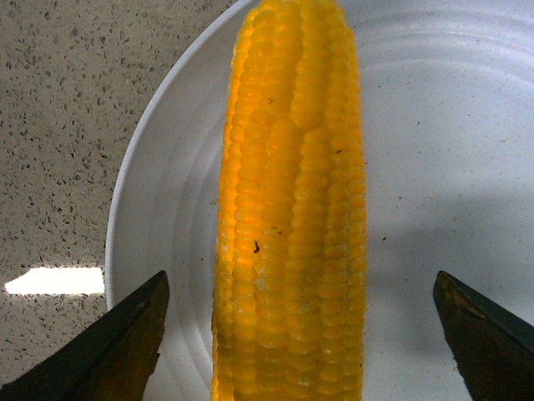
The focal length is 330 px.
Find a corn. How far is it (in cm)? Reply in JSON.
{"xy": [289, 290], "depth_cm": 8.5}
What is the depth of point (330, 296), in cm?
8.6
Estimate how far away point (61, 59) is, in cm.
14.6
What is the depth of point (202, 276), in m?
0.14
